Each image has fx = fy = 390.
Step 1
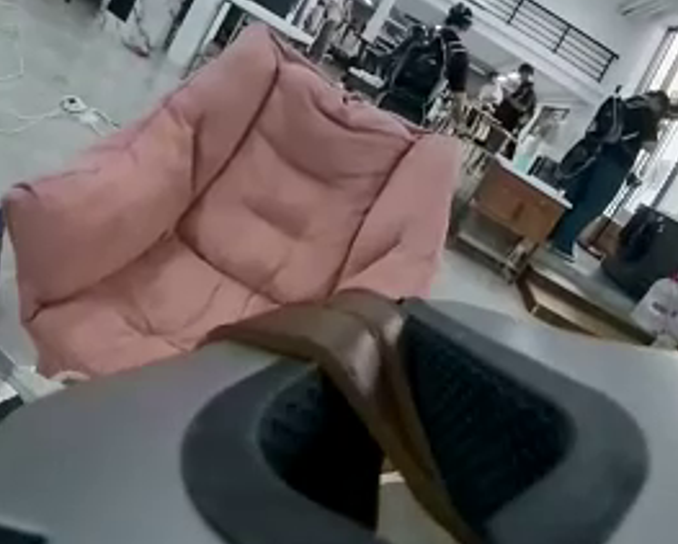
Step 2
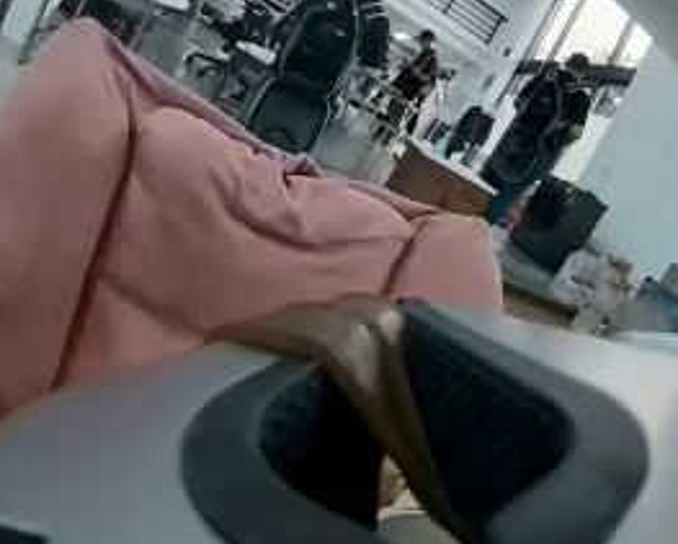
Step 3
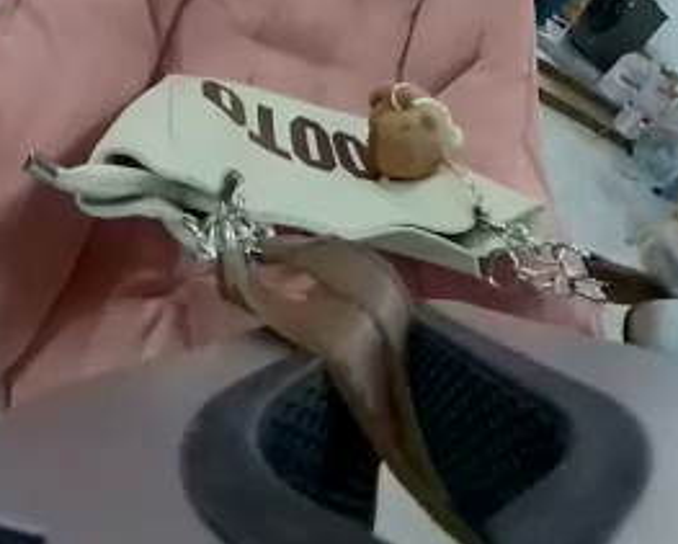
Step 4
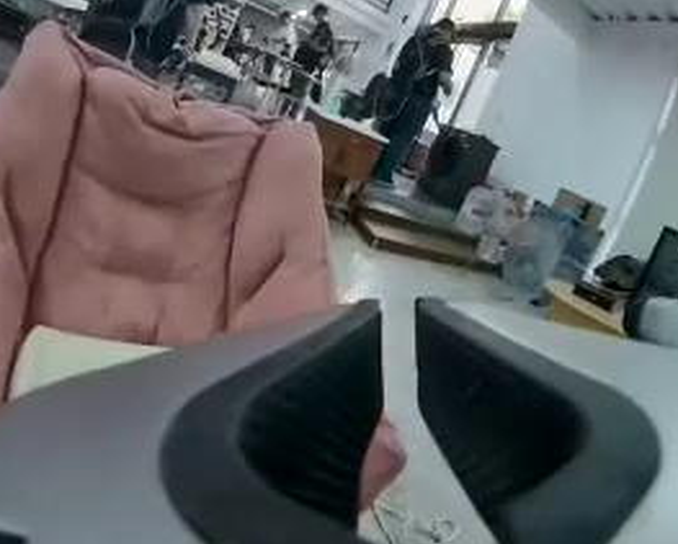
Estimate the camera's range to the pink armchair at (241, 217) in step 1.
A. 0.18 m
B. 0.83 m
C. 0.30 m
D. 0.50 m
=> B
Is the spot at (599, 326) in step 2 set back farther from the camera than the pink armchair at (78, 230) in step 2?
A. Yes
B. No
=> A
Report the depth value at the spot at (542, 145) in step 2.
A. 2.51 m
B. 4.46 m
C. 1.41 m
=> A
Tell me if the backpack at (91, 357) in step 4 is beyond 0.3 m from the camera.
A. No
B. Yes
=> B
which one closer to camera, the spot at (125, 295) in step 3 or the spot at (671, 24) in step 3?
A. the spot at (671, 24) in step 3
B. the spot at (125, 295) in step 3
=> B
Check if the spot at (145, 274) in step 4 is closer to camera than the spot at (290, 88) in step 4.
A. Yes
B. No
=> A
